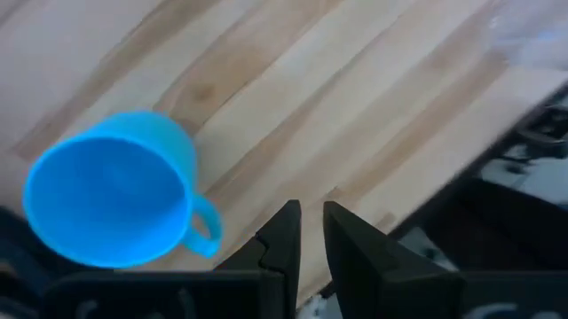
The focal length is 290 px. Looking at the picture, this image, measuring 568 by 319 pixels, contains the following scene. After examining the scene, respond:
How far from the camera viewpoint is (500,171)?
0.340 meters

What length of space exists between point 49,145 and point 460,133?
39.0cm

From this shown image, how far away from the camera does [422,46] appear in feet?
0.879

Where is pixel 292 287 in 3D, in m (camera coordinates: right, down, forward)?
(0.001, 0.031, 0.071)

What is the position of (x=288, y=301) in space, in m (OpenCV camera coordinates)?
(0.001, 0.032, 0.065)

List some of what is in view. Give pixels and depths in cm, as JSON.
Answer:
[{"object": "blue mug", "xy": [112, 199], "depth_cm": 23.3}]

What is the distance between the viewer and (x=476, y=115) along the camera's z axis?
310 millimetres

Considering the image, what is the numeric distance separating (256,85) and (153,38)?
86 millimetres

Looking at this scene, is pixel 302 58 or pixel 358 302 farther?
pixel 302 58

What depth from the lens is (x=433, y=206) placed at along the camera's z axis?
1.118 ft

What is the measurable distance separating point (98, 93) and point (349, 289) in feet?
0.769

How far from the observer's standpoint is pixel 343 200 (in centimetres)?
31.0

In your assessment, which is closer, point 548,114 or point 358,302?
point 358,302

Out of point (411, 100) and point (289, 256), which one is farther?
point (411, 100)

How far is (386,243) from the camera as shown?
7.1 centimetres

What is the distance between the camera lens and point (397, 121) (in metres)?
0.290

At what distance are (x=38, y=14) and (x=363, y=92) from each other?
0.843 ft

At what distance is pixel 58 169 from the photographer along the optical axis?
0.175 meters
